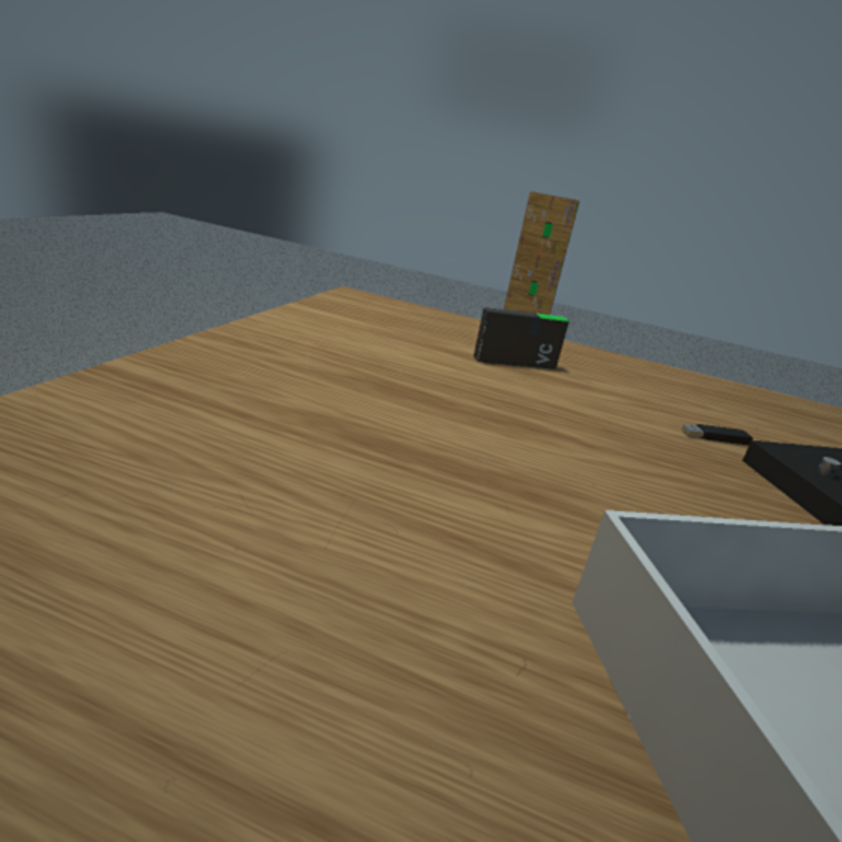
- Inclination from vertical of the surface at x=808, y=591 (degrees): 0
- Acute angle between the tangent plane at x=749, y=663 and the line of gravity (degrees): 90
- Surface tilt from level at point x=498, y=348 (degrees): 90
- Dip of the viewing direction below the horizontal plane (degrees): 25
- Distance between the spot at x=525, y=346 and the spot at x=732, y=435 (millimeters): 189
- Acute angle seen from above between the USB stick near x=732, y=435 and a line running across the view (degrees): 3
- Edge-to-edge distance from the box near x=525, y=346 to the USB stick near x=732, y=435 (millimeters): 134
